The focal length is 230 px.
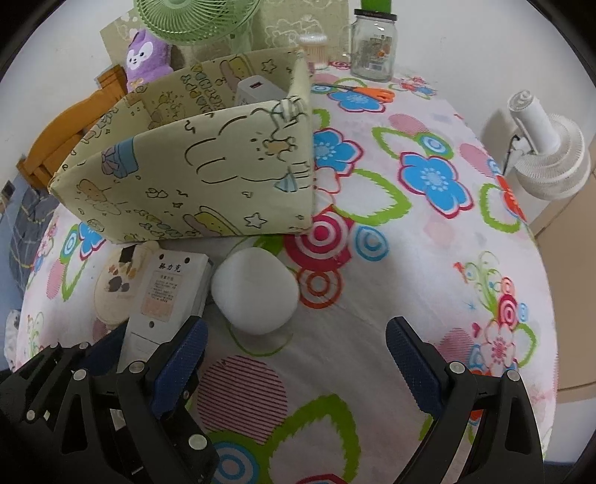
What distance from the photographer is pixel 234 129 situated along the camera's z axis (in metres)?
0.081

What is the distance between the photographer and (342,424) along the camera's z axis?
103 millimetres

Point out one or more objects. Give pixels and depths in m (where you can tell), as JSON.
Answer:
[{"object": "purple plush", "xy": [147, 56]}, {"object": "glass jar", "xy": [374, 46]}, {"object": "white fan", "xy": [548, 156]}, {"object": "box", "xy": [194, 178], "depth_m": 0.103}, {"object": "swab pot", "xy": [315, 44]}, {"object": "white charger", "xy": [257, 91], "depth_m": 0.149}]

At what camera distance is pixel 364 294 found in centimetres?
13.9

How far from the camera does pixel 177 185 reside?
0.106 metres

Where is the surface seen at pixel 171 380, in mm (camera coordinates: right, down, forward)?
(-48, 49, 70)

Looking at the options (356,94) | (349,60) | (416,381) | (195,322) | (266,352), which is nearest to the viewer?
(416,381)

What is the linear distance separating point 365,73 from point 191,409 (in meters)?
0.489

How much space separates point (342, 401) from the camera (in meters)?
0.110

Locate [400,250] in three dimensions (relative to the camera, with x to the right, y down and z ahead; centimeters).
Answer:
(7.3, -0.3, 15.0)

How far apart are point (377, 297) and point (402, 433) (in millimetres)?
91

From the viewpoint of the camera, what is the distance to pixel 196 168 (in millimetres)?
98

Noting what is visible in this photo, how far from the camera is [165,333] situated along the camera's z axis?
0.108 m

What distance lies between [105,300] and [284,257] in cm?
15.2

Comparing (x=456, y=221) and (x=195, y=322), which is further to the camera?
(x=456, y=221)

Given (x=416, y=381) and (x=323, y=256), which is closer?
(x=416, y=381)

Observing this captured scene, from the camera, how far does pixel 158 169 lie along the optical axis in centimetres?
9.5

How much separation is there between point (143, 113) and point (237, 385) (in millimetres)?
282
